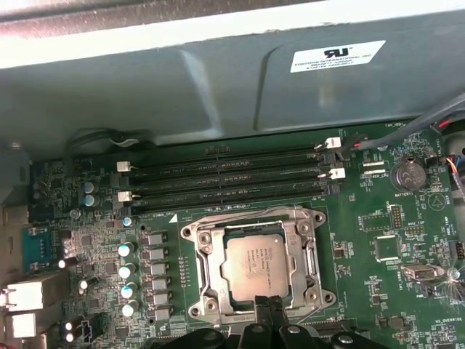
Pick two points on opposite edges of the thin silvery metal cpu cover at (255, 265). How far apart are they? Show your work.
Actual size ≈ 8.3 cm
Endpoints: (197, 273), (317, 258)
Size in pixels = √((317 − 197)² + (273 − 258)²) = 121 px
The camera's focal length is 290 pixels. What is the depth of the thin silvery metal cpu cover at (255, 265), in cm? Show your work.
Distance from the camera = focal length × actual size / size in pixels = 290 × 8.3 / 121 = 19.9 cm
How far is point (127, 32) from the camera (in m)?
0.06
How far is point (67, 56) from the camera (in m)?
0.06
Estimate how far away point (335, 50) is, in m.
0.10
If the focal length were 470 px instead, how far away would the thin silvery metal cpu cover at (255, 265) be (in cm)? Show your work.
Distance from the camera = focal length × actual size / size in pixels = 470 × 8.3 / 121 = 32.2 cm
